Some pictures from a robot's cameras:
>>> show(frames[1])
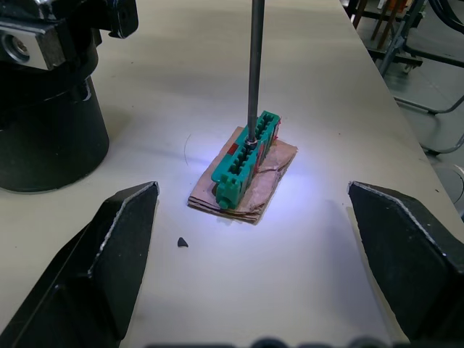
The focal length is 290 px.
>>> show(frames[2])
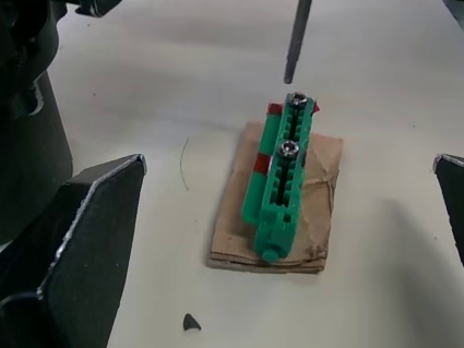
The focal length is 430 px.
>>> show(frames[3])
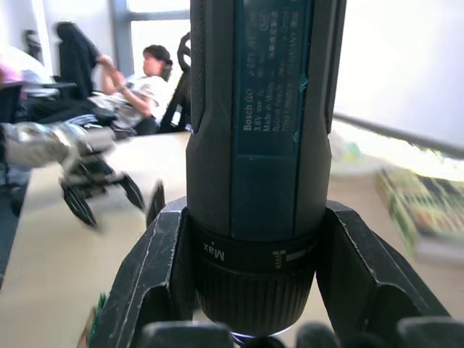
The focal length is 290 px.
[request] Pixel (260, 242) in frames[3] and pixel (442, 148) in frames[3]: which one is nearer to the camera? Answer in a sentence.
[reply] Pixel (260, 242) in frames[3] sits closer.
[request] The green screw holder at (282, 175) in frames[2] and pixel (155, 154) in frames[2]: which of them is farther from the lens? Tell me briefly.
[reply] pixel (155, 154) in frames[2]
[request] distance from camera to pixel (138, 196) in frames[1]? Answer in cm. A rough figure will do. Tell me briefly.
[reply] Maybe 8 centimetres.
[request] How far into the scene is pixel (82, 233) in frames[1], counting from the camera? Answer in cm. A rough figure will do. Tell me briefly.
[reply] Estimated at 6 centimetres.
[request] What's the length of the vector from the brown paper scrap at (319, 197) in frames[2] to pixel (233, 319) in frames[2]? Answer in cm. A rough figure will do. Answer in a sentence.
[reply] They're about 4 centimetres apart.
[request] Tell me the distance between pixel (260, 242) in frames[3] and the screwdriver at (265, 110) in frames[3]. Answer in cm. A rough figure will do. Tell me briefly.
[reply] 3 centimetres or so.
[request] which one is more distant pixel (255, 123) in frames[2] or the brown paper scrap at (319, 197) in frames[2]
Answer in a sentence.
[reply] Pixel (255, 123) in frames[2] is farther.
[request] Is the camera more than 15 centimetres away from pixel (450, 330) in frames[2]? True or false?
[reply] false
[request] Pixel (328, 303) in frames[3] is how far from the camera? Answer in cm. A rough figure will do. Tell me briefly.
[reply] Maybe 8 centimetres.
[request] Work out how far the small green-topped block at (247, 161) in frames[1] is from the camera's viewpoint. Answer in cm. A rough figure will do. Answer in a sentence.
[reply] That's 10 centimetres.
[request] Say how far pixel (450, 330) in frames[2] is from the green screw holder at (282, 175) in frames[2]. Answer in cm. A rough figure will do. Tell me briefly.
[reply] Estimated: 5 centimetres.
